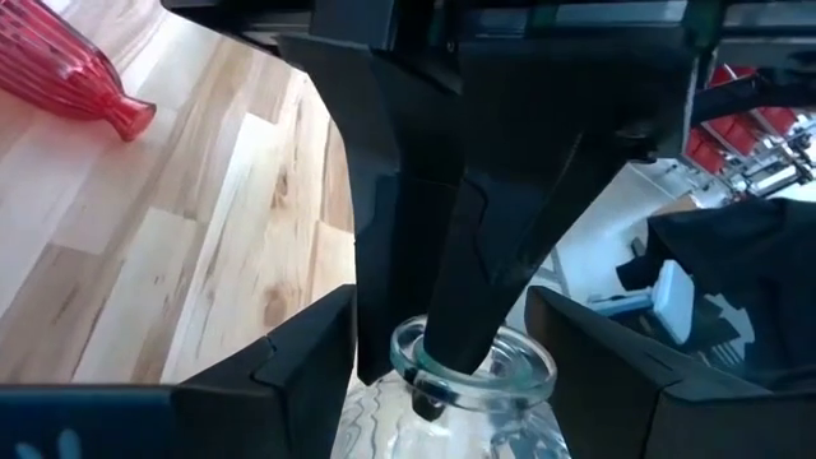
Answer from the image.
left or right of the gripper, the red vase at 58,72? left
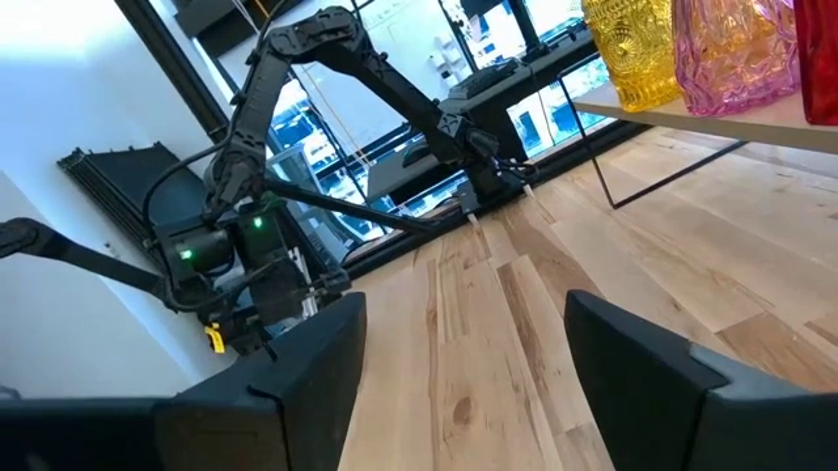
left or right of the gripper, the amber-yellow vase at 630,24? right
